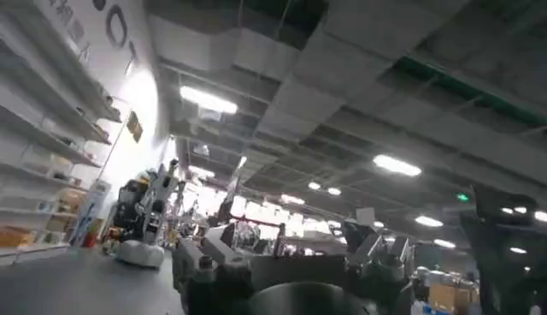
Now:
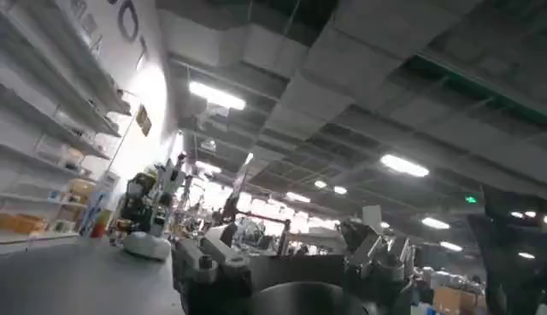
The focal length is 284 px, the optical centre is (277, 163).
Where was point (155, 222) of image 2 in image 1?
[148, 229]
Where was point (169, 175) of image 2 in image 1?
[162, 182]
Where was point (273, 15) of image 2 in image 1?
[263, 19]
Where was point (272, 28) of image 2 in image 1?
[262, 32]
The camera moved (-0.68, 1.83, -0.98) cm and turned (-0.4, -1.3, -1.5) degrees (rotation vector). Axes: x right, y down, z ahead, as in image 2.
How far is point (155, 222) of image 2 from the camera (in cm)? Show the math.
Match in image 1: (148, 229)
Lens distortion: small
With the camera's turn undone = (148, 229) rotated by (0.4, 1.3, 1.5) degrees = (154, 223)
Shift in x = 154 - 155 = -1 px, too small to triangulate
Depth by eye ≈ 442.2 cm
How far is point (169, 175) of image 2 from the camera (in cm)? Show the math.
Match in image 1: (162, 182)
Lens distortion: small
With the camera's turn undone = (162, 182) rotated by (0.4, 1.3, 1.5) degrees = (169, 177)
Shift in y = 177 - 175 = 2 px, too small to triangulate
Depth by eye ≈ 433.6 cm
